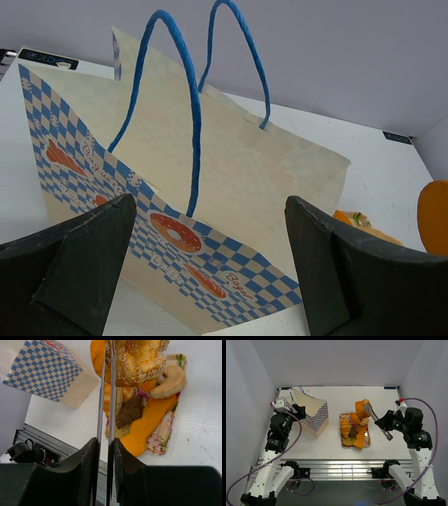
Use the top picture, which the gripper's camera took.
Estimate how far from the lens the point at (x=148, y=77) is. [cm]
Around 31.2 cm.

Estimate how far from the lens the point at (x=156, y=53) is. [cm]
Around 28.2 cm.

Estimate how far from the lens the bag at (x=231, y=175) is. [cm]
Around 35.8 cm.

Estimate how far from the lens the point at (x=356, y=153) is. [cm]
Around 74.6 cm.

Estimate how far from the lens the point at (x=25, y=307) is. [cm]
Around 6.7 cm.

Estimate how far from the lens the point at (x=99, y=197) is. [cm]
Around 26.2 cm.

